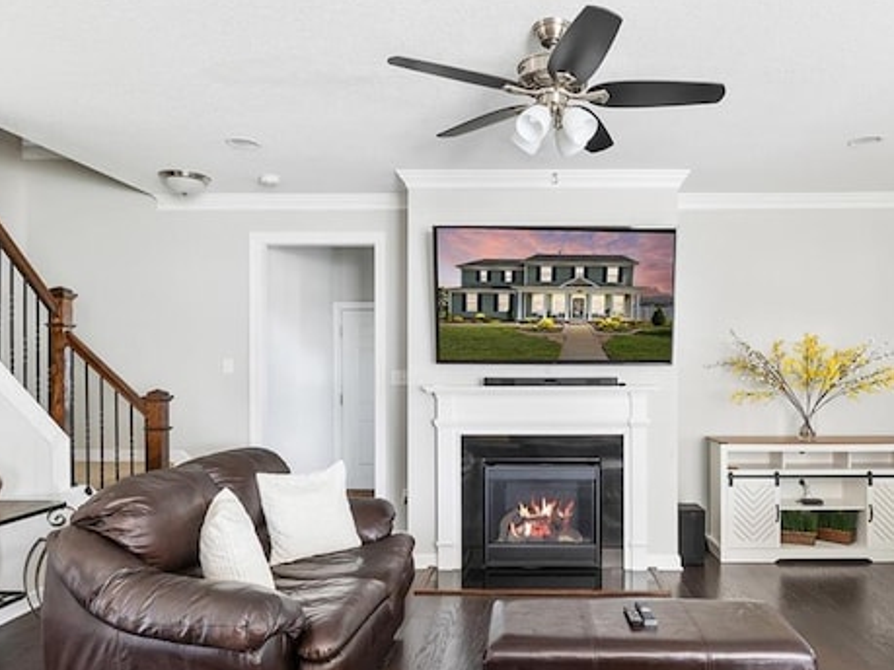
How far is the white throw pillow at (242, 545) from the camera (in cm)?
251.6
